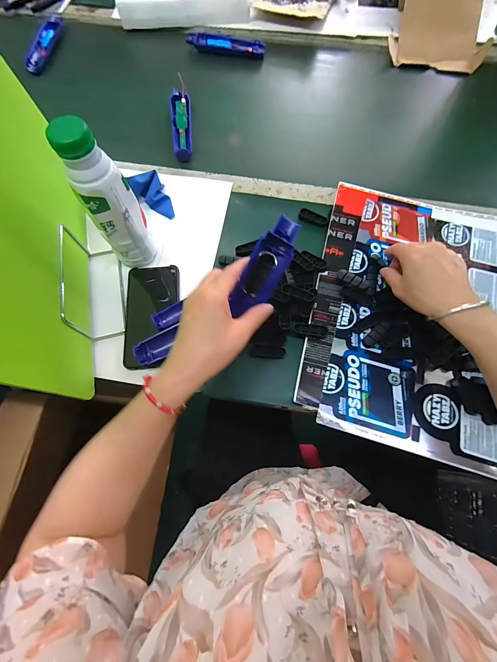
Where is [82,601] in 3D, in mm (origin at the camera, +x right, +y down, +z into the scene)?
(-123, 200, 216)

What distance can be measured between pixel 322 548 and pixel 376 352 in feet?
0.848

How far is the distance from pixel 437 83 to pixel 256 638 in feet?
3.098

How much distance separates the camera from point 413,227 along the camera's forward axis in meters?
0.474

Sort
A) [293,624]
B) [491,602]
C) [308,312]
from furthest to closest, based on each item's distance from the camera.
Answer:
[308,312]
[491,602]
[293,624]

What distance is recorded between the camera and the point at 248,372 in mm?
419

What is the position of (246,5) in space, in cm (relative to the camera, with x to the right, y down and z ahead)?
(-0.4, -72.0, 64.4)

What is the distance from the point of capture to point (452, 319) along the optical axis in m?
0.315

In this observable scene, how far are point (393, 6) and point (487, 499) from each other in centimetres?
109.0

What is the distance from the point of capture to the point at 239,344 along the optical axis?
291 mm

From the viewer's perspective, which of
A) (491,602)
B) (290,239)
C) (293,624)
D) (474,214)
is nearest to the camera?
(293,624)

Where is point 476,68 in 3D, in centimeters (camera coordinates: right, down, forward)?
(48.7, -56.0, 62.2)

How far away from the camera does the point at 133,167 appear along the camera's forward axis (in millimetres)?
525

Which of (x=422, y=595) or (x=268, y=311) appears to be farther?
(x=268, y=311)

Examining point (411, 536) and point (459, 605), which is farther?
point (411, 536)

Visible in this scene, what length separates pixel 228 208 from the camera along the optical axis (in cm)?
49.9

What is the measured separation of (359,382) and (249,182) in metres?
0.387

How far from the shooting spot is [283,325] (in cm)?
41.0

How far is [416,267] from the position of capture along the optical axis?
34.3 cm

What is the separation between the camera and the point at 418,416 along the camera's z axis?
1.223 feet

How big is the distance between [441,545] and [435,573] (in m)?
0.035

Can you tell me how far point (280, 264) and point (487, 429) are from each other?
1.098 ft

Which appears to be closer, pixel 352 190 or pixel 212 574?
pixel 212 574
